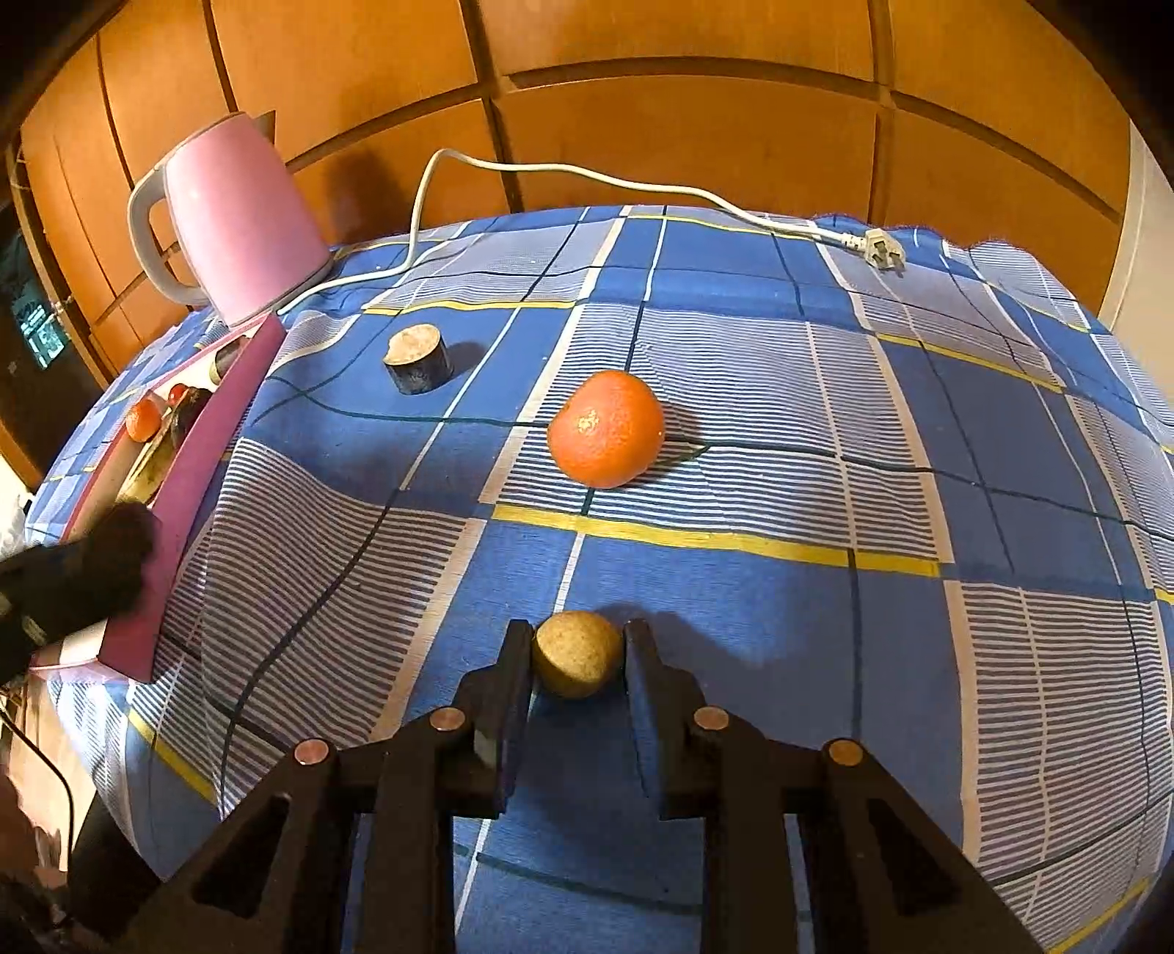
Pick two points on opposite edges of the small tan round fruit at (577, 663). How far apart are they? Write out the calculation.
Physical size ≈ 2.2 cm
Endpoints: (577, 610), (577, 698)
Size in the image = 698 − 610 = 88 px
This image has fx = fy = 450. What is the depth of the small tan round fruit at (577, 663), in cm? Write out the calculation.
Depth = focal length × physical size / size in the image = 450 × 2.2 / 88 = 11.3 cm
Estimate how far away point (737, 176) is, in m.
0.330
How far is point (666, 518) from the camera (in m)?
0.150
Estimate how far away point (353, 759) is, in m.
0.067
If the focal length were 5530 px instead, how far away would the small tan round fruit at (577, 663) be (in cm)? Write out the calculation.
Depth = focal length × physical size / size in the image = 5530 × 2.2 / 88 = 138.3 cm
